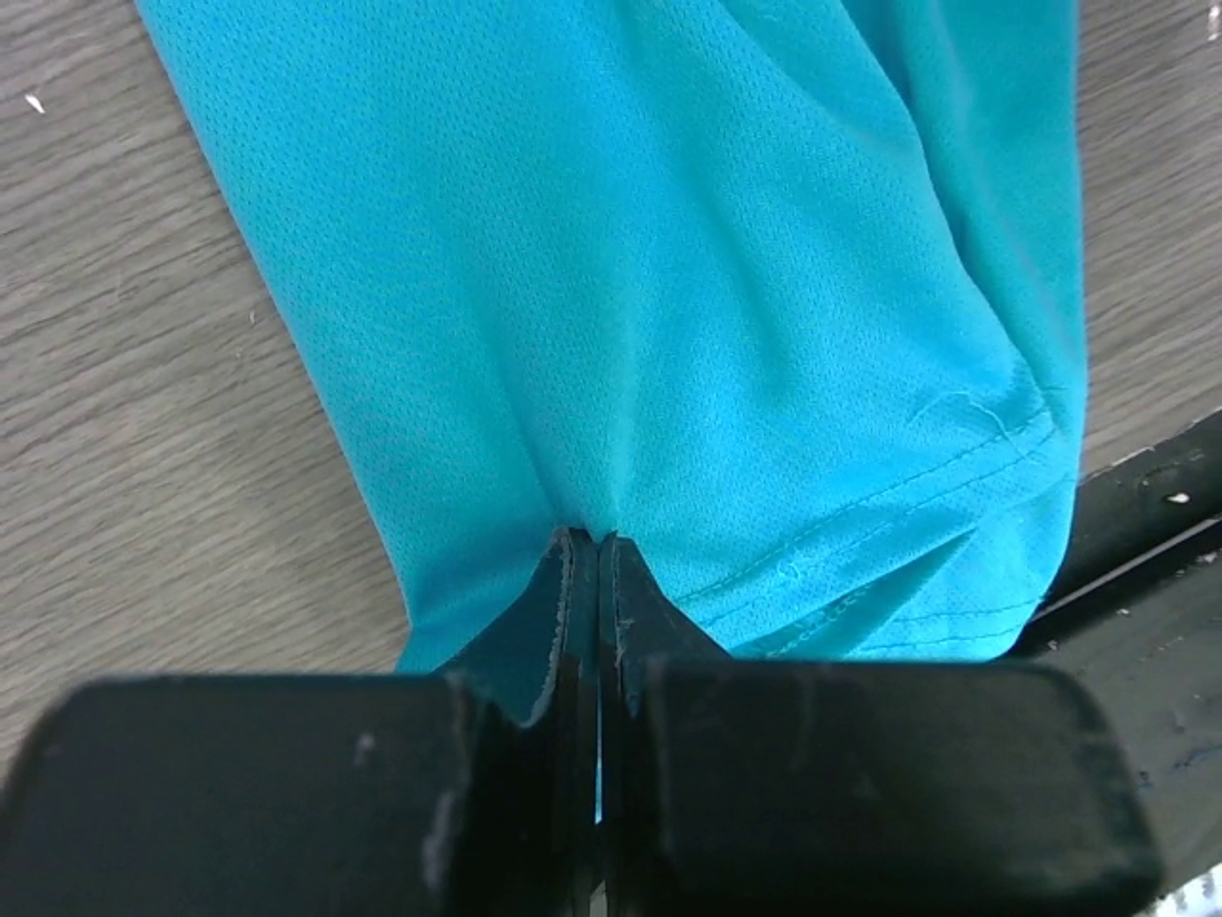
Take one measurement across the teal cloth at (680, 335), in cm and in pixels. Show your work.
Real span ≈ 17.1 cm
Edges: (293, 335), (1083, 335)
Apparent span = 1083 − 293 = 790 px
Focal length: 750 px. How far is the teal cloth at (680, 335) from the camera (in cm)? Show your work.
Depth = focal length × real span ÷ apparent span = 750 × 17.1 ÷ 790 = 16.2 cm
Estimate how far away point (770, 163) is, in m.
0.144
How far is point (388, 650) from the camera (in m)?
0.170
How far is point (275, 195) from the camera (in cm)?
13.7
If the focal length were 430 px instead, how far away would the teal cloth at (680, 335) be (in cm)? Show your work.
Depth = focal length × real span ÷ apparent span = 430 × 17.1 ÷ 790 = 9.3 cm
